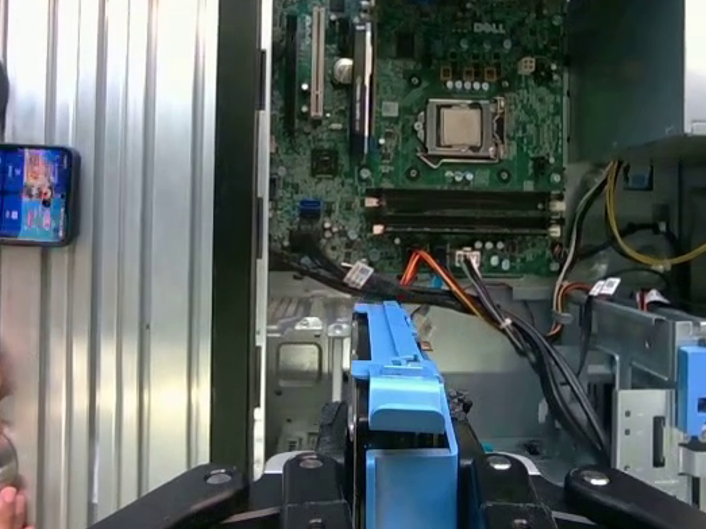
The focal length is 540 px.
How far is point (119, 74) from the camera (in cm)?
43.3
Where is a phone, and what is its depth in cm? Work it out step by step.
Position in the image: (7, 195)
Endpoints: (1, 244), (6, 144)
Apparent size = √((6 − 1)² + (244 − 144)²) = 100 px
Physical size ≈ 7.8 cm
Distance from the camera = focal length × physical size ÷ apparent size = 540 × 7.8 ÷ 100 = 42.1 cm
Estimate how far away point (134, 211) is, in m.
0.432
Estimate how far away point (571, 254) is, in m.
0.429
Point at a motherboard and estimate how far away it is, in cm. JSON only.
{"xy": [419, 120], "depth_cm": 42.9}
